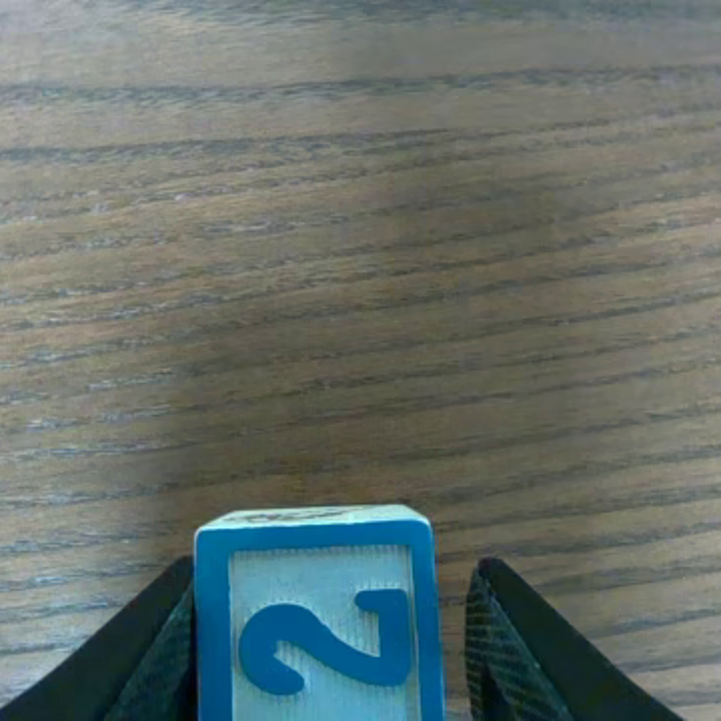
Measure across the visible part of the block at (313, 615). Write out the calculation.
True size ~ 2.9 cm
Endpoints: (197, 618), (437, 612)
Size in pixels = sqrt((437 - 197)**2 + (618 - 612)**2) = 240 px
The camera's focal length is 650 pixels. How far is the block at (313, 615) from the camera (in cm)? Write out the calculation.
Distance from the camera = focal length * true size / size in pixels = 650 * 2.9 / 240 = 7.9 cm
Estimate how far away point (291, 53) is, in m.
0.123
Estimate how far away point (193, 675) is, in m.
0.083
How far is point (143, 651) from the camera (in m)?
0.066
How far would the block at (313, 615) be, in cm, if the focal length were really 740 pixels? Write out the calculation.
Distance from the camera = focal length * true size / size in pixels = 740 * 2.9 / 240 = 8.9 cm
